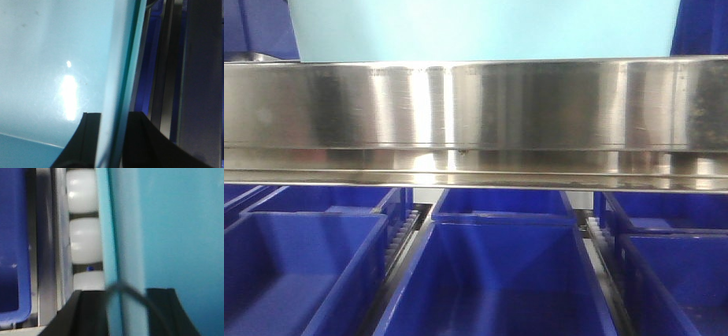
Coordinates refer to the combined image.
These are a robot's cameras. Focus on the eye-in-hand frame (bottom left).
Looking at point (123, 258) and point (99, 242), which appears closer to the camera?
point (123, 258)

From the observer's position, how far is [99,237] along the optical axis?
0.717 ft

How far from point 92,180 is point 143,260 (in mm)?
67

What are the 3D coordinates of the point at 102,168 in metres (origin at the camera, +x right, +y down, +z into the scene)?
(-0.003, -0.030, 0.112)

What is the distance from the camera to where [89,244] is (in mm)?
220

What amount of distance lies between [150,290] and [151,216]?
109 mm

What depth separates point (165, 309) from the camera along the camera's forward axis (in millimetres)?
97

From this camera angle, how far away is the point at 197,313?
0.688ft

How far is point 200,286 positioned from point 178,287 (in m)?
0.014

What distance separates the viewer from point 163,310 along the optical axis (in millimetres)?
97

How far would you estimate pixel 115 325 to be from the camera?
91mm

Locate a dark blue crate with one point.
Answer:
[6, 206]

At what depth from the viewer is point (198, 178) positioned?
204 millimetres

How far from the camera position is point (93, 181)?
223mm

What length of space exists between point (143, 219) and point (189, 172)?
1.66 inches

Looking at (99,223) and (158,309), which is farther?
(99,223)

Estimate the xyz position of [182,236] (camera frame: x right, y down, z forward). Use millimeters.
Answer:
(45, -10, 206)

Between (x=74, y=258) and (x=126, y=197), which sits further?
(x=74, y=258)
